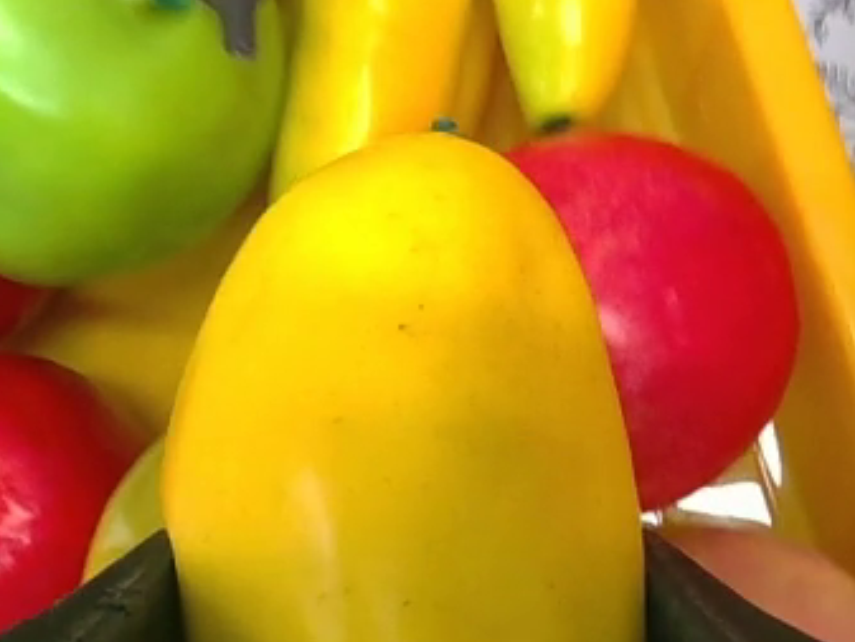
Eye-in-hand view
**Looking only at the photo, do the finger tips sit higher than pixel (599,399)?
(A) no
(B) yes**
A

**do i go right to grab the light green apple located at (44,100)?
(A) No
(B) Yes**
A

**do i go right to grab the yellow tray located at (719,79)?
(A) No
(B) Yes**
B

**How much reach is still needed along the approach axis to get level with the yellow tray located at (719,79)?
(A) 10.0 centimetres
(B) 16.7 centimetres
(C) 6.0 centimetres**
A

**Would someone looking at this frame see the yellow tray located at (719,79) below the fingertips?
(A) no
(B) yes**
A

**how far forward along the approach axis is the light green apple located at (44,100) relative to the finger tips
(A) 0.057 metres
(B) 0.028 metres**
A

